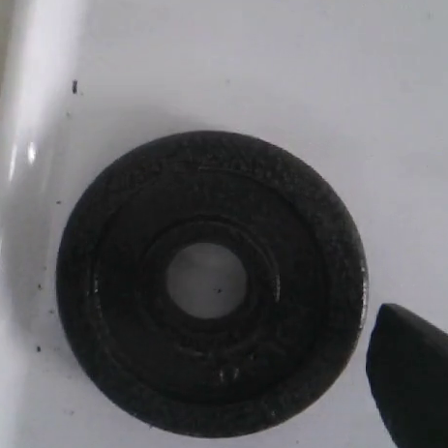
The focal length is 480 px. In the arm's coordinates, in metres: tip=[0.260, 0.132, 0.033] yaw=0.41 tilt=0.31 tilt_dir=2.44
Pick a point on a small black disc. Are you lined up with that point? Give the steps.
Small black disc: pixel (236, 373)
Spot straight below the gripper: (187, 305)
Offset right in the picture ~ 0.016 m
Offset up in the picture ~ -0.017 m
Picture right, in the arm's axes = (cos(yaw), sin(yaw)) = (cos(0.41), sin(0.41)) = (0.917, 0.399)
Picture up, in the arm's axes = (-sin(yaw), cos(yaw)) = (-0.399, 0.917)
Move = offset right * picture right + offset up * picture up = 0.016 * (0.917, 0.399) + (-0.017) * (-0.399, 0.917) = (0.021, -0.009) m
Goal = tip + move = (0.260, 0.132) + (0.021, -0.009) = (0.281, 0.123) m
Distance to move = sqrt(0.021**2 + (-0.009)**2) = 0.023 m
Lined up (within 0.02 m)? 0.023 >= 0.02, so no
